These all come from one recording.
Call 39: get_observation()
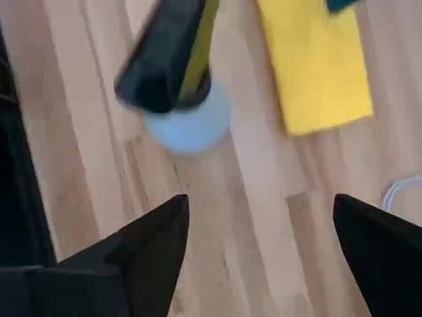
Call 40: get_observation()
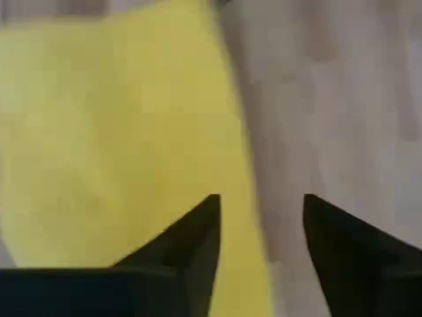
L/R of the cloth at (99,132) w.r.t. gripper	left
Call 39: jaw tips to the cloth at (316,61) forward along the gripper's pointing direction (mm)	264
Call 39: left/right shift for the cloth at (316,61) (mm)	right 80
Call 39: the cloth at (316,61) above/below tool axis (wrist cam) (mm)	up 46
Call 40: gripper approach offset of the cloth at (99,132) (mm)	74
